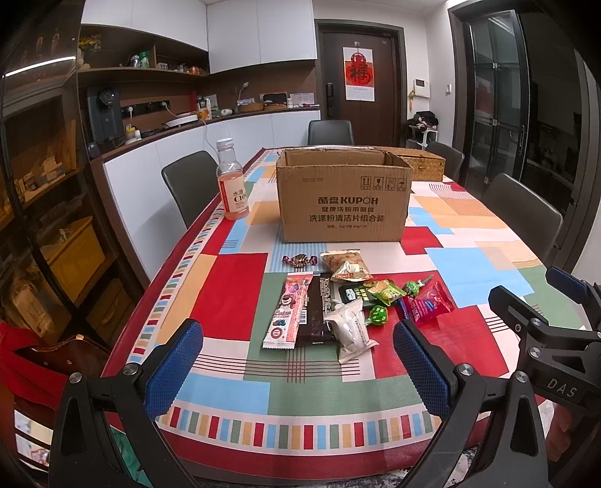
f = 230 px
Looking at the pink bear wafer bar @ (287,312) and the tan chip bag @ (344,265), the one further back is the tan chip bag.
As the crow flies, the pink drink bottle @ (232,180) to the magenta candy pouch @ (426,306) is 0.456 meters.
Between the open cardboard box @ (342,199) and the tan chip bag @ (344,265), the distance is 0.121 meters.
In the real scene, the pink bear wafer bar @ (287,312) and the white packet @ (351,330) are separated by 0.082 meters, point to point.
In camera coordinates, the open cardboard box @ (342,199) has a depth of 0.377 meters.
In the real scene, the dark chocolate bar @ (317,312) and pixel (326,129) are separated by 1.845 meters, point to point.
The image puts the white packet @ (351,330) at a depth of 0.240 meters.
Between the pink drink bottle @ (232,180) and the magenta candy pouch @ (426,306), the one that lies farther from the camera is the pink drink bottle.
